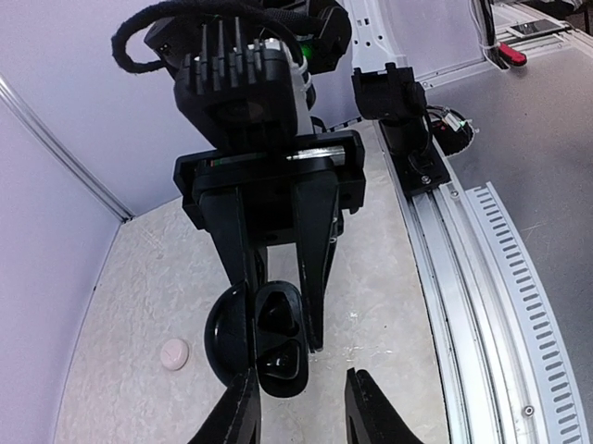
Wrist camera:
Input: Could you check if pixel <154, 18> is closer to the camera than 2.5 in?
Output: nope
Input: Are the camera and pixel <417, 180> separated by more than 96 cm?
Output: nope
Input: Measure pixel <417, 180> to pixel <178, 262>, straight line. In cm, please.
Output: My estimate is 43.8 cm.
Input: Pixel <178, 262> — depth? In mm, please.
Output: About 583 mm from the camera.
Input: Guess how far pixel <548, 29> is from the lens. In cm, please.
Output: Its depth is about 51.4 cm.
